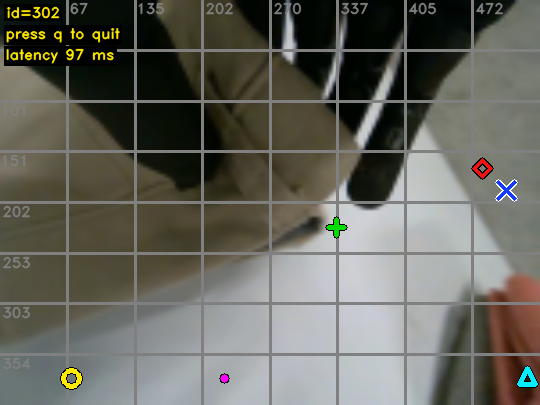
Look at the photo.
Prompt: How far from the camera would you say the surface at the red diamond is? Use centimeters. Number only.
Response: 58.2

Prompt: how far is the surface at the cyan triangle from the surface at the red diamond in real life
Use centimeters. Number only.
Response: 41.7

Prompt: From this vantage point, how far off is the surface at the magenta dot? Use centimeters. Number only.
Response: 18.2

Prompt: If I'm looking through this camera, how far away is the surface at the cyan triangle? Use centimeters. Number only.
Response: 25.7

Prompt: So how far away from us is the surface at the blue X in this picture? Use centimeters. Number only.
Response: 56.7

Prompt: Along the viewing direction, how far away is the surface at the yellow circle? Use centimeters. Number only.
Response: 14.1

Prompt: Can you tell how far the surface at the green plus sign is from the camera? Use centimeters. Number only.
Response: 30.5

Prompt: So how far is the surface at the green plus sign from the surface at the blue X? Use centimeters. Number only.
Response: 43.8

